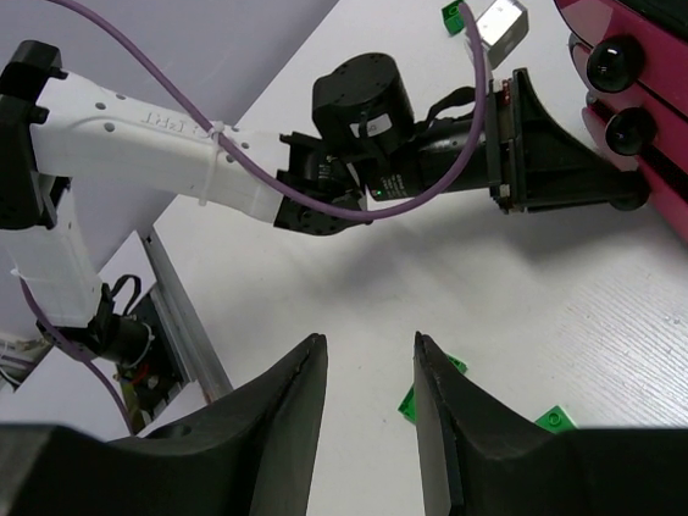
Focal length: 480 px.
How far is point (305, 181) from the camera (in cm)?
39.3
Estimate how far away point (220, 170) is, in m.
0.380
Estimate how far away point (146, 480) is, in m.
0.046
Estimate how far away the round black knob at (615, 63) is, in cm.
27.7
